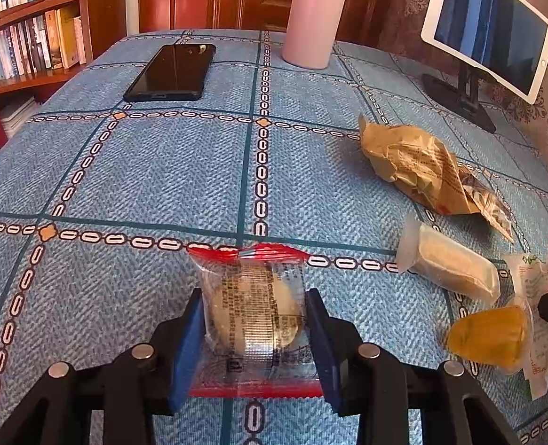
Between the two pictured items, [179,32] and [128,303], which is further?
[179,32]

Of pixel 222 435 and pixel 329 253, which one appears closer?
pixel 222 435

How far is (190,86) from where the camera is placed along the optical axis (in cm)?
24.2

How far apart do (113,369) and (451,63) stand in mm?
771

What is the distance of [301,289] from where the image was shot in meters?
0.118

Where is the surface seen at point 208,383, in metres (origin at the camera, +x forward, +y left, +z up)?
(0.098, 0.025, -0.062)

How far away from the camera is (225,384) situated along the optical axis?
98 millimetres

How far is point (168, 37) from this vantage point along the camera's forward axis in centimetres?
36.7

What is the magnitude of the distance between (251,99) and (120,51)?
246mm

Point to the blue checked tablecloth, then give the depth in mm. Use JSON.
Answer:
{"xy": [143, 180], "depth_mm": 167}

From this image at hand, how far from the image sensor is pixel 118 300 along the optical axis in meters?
0.117

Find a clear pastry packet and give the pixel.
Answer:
(254, 312)

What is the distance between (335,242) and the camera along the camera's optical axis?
161 millimetres

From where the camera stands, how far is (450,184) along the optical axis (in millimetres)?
178

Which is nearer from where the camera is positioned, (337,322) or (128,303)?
(337,322)

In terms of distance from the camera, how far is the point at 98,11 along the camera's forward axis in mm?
528

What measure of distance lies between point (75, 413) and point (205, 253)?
0.290 feet

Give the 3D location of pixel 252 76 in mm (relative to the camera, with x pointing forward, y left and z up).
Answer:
(289, 21, 161)

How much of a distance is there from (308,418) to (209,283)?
0.237 ft
